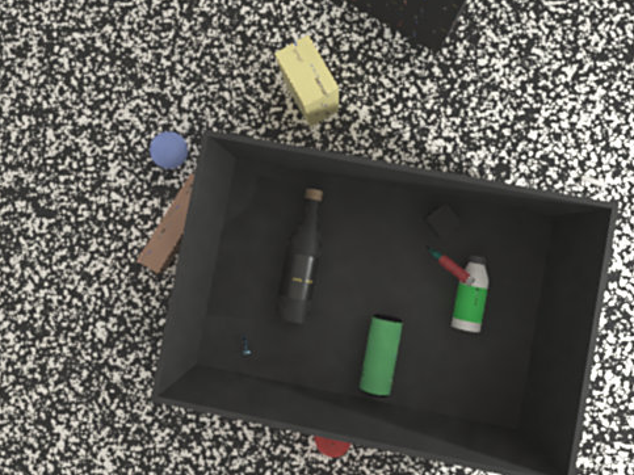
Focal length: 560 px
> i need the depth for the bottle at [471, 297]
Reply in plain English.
The bottle at [471, 297] sits 96.0 cm from the camera.
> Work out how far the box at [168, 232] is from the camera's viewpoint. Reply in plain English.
The camera sees the box at [168, 232] at a depth of 99.6 cm.
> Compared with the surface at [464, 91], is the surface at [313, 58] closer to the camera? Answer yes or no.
Yes.
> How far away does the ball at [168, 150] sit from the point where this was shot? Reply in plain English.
From the lens, the ball at [168, 150] is about 97.1 cm away.
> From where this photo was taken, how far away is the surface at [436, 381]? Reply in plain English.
From where the picture was taken, the surface at [436, 381] is about 100.9 cm away.
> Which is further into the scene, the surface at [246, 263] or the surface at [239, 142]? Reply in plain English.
Comparing the surface at [246, 263] with the surface at [239, 142], the object at greater depth is the surface at [246, 263].
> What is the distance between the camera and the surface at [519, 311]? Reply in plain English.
The surface at [519, 311] sits 100.4 cm from the camera.
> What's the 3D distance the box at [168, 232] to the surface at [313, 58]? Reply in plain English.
Straight-line distance, the box at [168, 232] to the surface at [313, 58]: 39.7 cm.
